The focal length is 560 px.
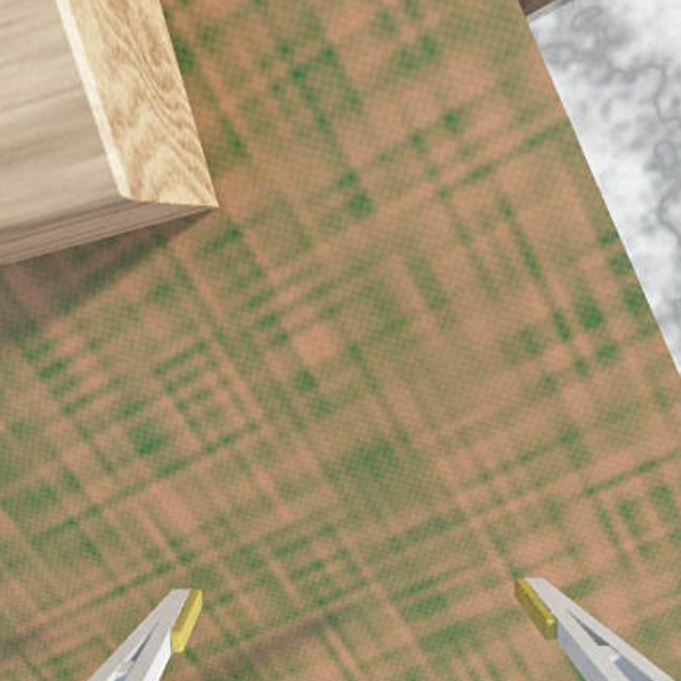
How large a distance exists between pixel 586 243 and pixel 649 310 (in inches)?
0.92

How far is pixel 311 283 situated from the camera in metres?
0.14

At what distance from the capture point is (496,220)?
13.6 centimetres

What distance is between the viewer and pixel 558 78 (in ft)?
0.43

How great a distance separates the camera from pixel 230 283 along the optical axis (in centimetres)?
14.1

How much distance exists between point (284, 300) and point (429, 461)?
5.7 cm

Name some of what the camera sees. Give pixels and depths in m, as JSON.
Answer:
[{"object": "block", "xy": [24, 96], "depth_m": 0.081}]

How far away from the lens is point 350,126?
132 millimetres

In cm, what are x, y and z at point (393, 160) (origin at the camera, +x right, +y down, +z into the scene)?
(1.2, -4.2, 13.4)

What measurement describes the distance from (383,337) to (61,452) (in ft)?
0.31

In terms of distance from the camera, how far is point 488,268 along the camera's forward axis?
0.14 meters

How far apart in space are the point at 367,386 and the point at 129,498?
7.4 cm

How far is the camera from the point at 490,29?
0.13 metres

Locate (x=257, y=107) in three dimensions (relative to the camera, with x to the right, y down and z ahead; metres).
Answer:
(-0.019, -0.053, 0.132)

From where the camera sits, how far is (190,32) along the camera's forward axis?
12.9 centimetres
